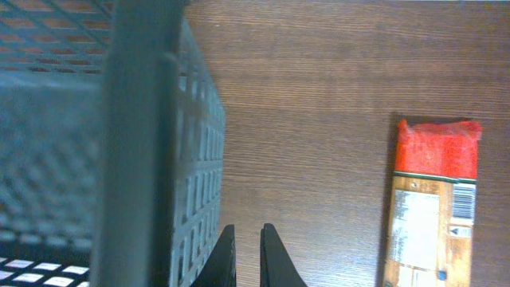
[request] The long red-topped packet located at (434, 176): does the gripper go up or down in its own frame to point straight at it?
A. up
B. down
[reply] B. down
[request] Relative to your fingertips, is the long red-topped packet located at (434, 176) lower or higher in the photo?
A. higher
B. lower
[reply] A. higher
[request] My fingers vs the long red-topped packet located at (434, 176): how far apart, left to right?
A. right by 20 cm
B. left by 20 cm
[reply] A. right by 20 cm
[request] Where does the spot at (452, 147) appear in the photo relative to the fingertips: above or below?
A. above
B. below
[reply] A. above
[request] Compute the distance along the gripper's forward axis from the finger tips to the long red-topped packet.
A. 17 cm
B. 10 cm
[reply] A. 17 cm
